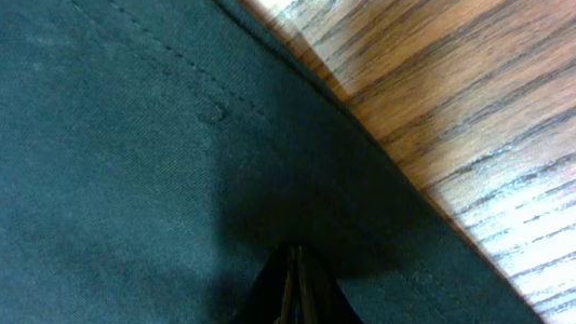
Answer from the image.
The lateral move that lines the hand up with the black fabric seen at (162,152) is 3.3 cm to the left.
To be level with the black fabric seen at (162,152), the gripper must still advance 0.5 cm.
Seen from the hand camera, aiming at the black fabric seen at (162,152) calls for a shift up.
